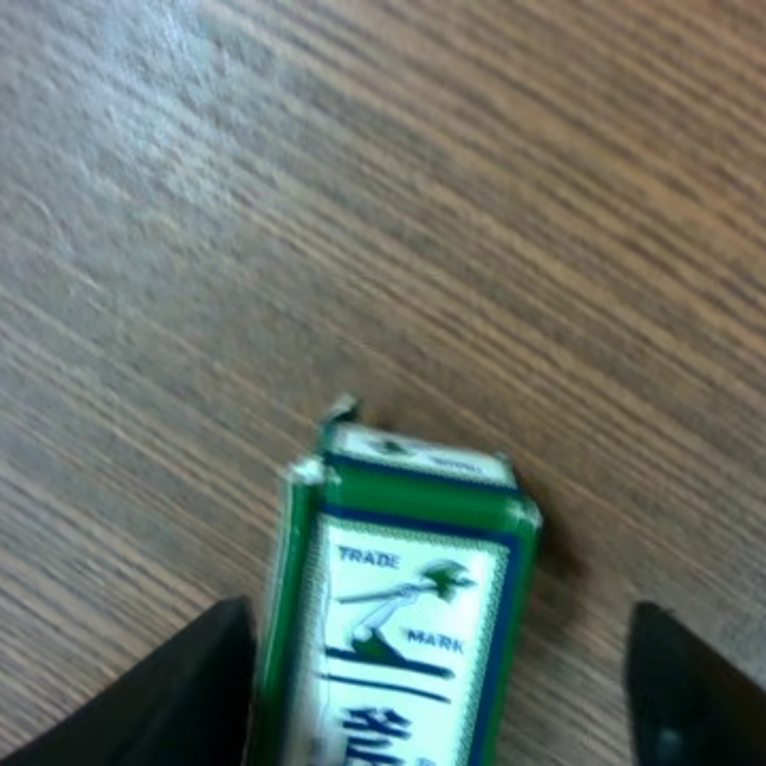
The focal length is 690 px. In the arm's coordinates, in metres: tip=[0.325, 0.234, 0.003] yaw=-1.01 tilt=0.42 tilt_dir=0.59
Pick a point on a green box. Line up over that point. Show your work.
Green box: at (409, 541)
Going straight down, the gripper lands at: (436, 634)
Gap right in the image ≈ -0.003 m
Gap up in the image ≈ 0.015 m
Image right, in the arm's axes = (cos(yaw), sin(yaw)) = (cos(-1.01), sin(-1.01)) = (0.532, -0.847)
Image up, in the arm's axes = (-sin(yaw), cos(yaw)) = (0.847, 0.532)
Move = gap right · image right + gap up · image up = -0.003 · (0.532, -0.847) + 0.015 · (0.847, 0.532) = (0.011, 0.011) m
Target = tip + move = (0.325, 0.234) + (0.011, 0.011) = (0.336, 0.245) m
Length of the move = √(0.011² + 0.011²) = 0.016 m
Lined up already (within 0.02 m)? 0.016 < 0.02, so yes
